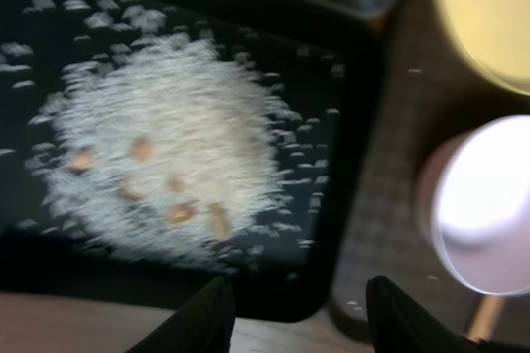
Projected onto the approach axis, the distance from the fingertips to the black tray at 32,263 comes to 3.2in.
The black tray at 32,263 lies to the gripper's left.
